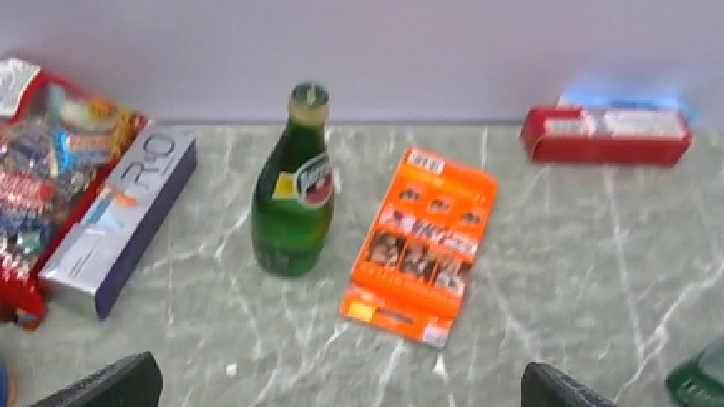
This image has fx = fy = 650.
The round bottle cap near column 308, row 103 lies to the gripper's left.
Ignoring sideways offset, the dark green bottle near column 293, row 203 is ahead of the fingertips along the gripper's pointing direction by 289mm.
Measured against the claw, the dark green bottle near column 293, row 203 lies left.
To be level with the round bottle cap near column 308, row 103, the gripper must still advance 297mm.
